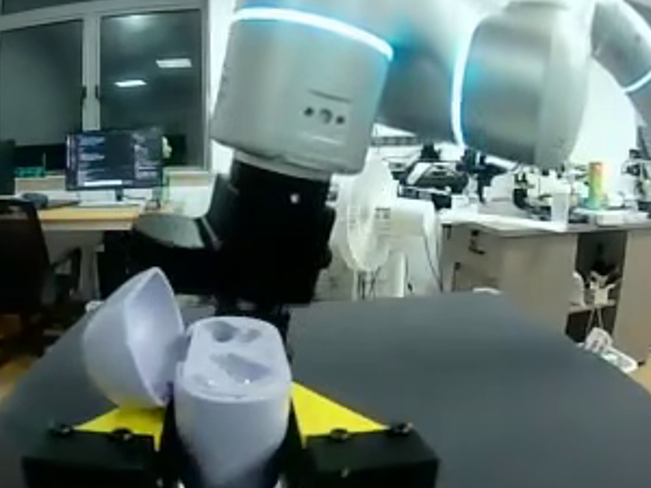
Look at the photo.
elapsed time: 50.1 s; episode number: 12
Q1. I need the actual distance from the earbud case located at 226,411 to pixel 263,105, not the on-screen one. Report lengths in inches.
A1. 7 inches

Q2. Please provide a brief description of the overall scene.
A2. The scene shows an indoor workspace in which a robot arm with glowing blue rings extends over a dark grey surface. A pale lilac container with an open lid is in the foreground, near black gripper parts and a yellow surface. Desks, a monitor and assorted equipment can be seen in the background.

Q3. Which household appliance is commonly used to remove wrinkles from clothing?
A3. A clothes iron.

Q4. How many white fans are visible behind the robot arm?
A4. There is one white fan visible behind the robot arm.

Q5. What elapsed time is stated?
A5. The stated elapsed time is 50.1 s.

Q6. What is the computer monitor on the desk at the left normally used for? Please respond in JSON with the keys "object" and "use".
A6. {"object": "computer monitor", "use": "displaying visual output from a computer"}

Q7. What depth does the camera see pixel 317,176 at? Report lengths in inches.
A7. 10 inches

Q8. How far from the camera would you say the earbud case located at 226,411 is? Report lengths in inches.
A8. 3 inches

